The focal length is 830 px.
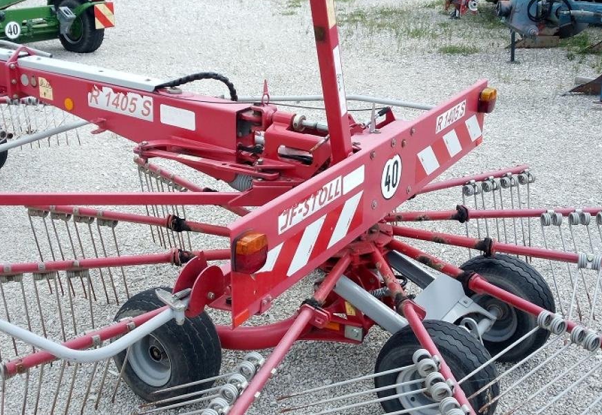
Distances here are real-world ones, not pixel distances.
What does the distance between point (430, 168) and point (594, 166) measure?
2496 mm

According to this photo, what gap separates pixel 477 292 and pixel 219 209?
6.82 ft

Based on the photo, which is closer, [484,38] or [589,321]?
[589,321]

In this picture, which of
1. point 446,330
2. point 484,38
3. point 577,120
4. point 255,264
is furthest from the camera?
point 484,38

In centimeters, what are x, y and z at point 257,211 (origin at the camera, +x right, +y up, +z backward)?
(-12, -1, -231)

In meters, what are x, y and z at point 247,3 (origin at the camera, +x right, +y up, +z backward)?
(-0.72, 2.74, -11.08)

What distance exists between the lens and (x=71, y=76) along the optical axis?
3606 mm

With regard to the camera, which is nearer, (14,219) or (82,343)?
(82,343)

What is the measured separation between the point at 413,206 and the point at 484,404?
2.26 meters

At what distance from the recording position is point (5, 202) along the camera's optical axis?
2843mm

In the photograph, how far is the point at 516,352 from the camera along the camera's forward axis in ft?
10.5

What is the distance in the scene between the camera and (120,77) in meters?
3.48

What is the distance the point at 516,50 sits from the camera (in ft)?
28.5

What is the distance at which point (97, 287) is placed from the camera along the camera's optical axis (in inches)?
151

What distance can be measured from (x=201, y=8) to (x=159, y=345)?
28.0ft

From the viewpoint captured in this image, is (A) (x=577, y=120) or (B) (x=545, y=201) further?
(A) (x=577, y=120)

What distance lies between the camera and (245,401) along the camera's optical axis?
2228mm

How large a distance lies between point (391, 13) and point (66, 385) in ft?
26.6

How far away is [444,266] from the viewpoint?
3.14 m

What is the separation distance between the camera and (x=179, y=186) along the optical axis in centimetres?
394

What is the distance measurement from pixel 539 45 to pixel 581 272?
5.60m

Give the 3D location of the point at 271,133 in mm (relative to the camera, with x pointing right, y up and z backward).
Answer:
(-113, 280, -3150)

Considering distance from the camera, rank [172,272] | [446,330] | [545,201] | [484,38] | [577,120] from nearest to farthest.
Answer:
[446,330] → [172,272] → [545,201] → [577,120] → [484,38]
